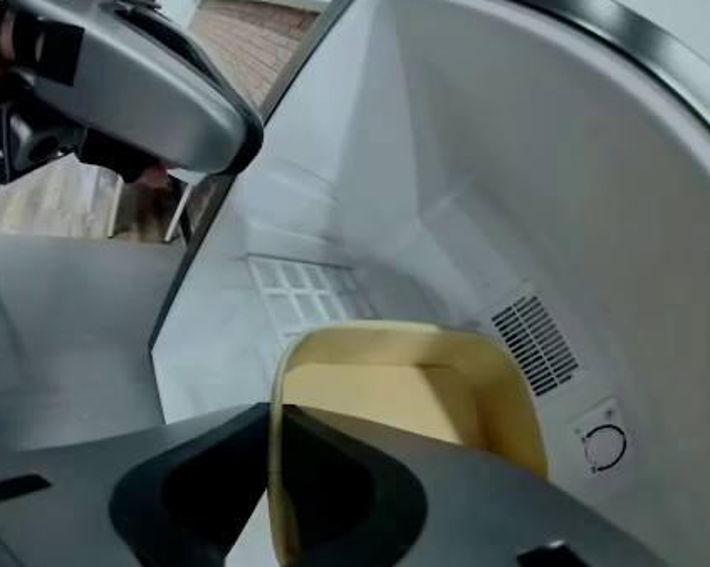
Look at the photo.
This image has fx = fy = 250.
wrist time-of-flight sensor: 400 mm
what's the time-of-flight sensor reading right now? it's reading 400 mm.
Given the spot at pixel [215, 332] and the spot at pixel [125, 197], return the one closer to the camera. the spot at pixel [215, 332]
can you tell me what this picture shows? a gripper is holding a yellow open container inside a white compartment with a slotted vent, with another gripper-like device at the upper left.
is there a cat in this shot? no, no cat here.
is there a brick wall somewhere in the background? yes, part of a brick wall shows near the top left.
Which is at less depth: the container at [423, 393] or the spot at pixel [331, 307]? the container at [423, 393]
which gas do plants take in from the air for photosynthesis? carbon dioxide
